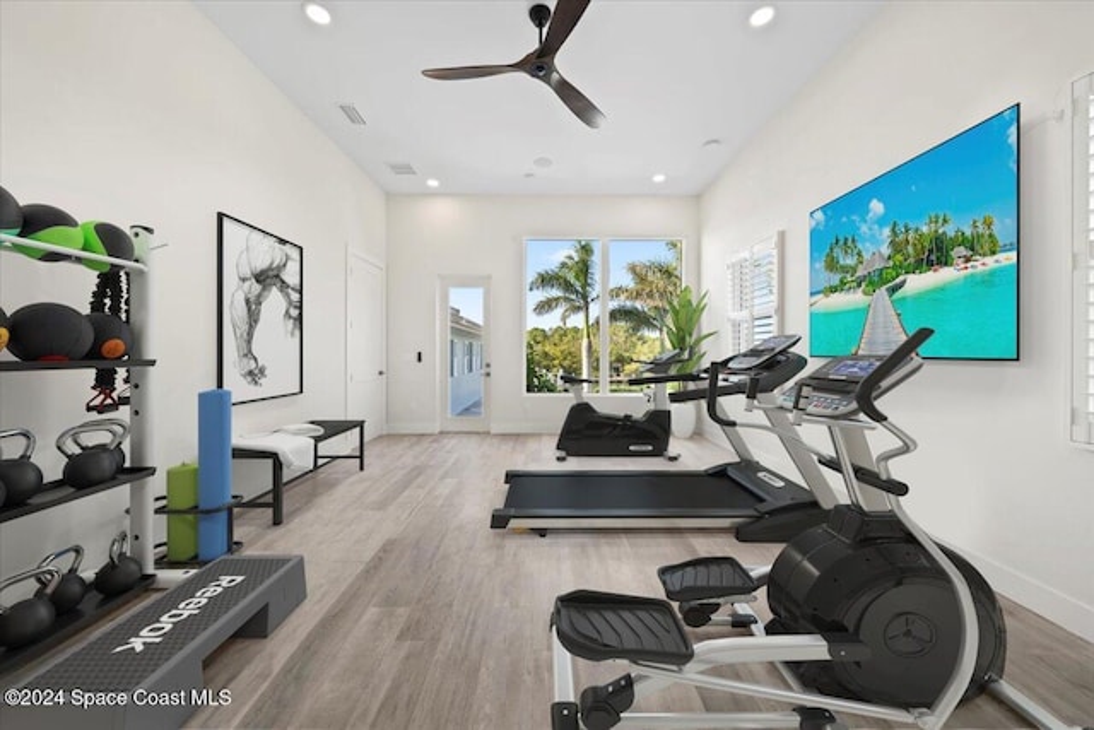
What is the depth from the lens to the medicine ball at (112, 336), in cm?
195.1
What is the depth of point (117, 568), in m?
2.010
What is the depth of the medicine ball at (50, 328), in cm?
169.3
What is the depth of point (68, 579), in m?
1.823
